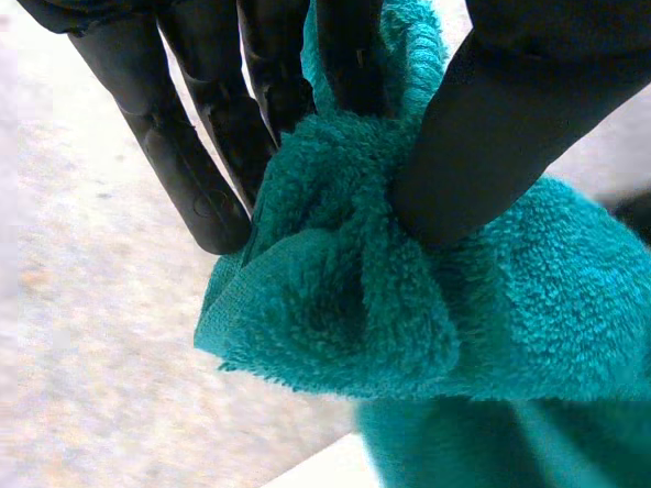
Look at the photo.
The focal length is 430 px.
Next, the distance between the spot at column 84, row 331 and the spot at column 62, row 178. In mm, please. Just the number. 217
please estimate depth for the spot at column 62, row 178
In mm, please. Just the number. 614
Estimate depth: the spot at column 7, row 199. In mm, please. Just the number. 587
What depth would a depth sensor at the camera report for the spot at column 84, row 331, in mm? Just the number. 592
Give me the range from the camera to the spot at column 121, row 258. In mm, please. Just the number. 623
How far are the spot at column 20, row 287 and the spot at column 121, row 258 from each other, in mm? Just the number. 126
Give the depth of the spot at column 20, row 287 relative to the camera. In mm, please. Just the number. 575
